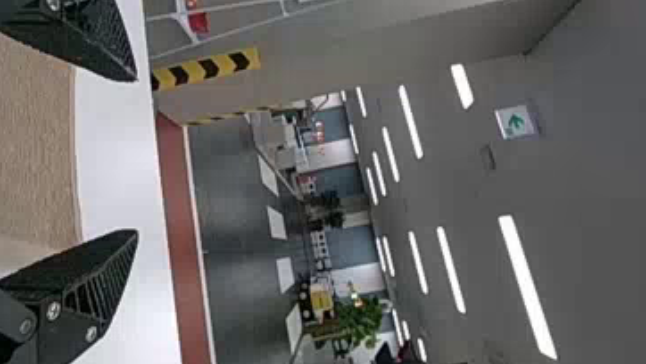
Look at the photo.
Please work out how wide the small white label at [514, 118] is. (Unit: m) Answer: 0.24 meters
